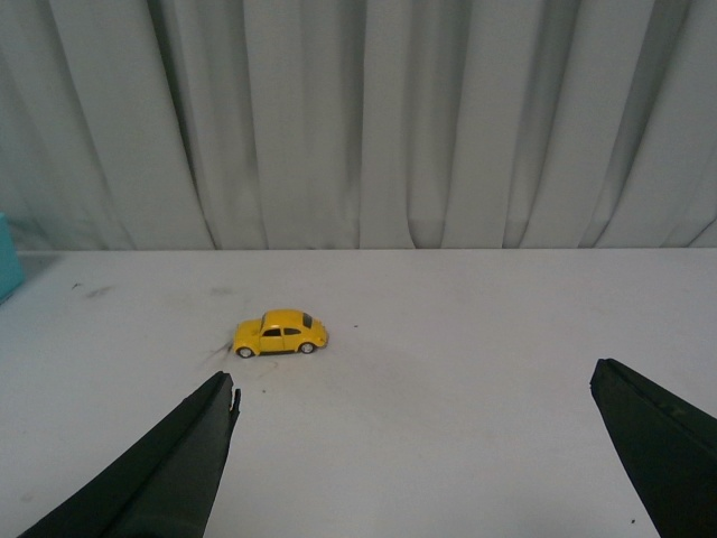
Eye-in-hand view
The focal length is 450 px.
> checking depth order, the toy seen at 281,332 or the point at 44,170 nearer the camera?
toy seen at 281,332
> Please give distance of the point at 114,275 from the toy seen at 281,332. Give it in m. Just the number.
0.329
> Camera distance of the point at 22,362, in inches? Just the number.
19.3
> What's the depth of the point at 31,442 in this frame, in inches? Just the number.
15.8
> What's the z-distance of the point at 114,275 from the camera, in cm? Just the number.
64.0
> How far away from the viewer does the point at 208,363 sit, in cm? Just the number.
48.2
